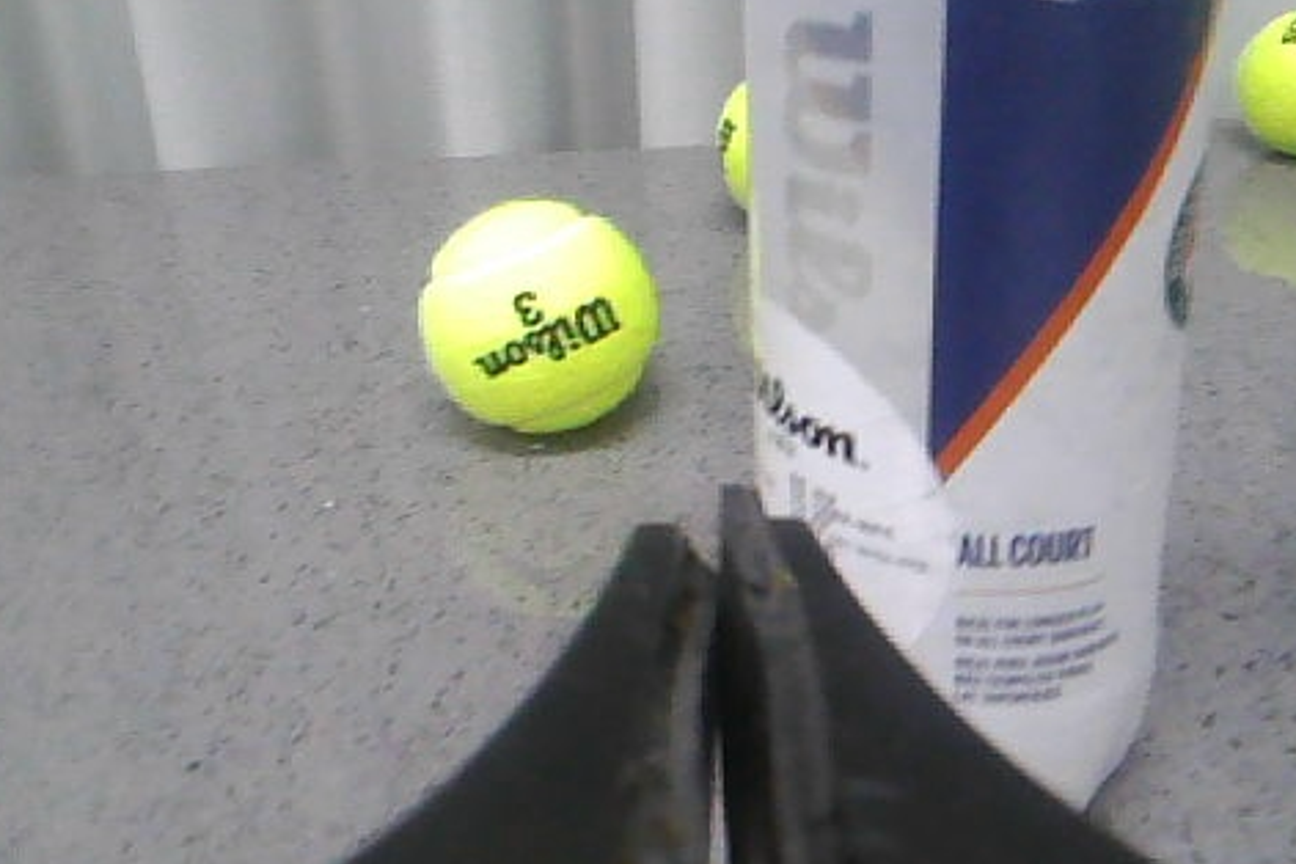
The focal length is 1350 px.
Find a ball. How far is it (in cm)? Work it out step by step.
Pixel: (540, 306)
Edges: (502, 424), (575, 207)
Size in pixels = √((575 - 502)² + (424 - 207)²) = 229 px
Actual size ≈ 6.4 cm
Distance from the camera = focal length · actual size / size in pixels = 1350 · 6.4 / 229 = 37.7 cm
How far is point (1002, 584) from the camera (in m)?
0.217
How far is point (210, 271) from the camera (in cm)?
52.3
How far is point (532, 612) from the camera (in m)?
0.318
